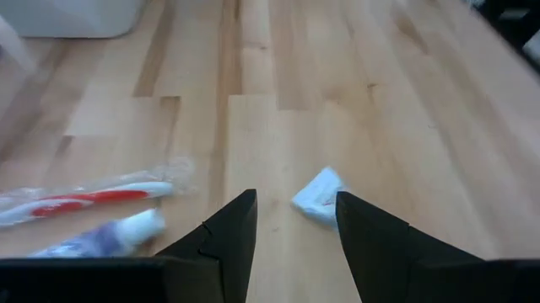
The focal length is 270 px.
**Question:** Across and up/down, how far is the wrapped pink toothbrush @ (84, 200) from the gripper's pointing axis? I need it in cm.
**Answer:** left 13.5cm, then down 3.5cm

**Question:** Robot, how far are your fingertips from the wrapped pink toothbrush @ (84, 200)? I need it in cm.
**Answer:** 15.2cm

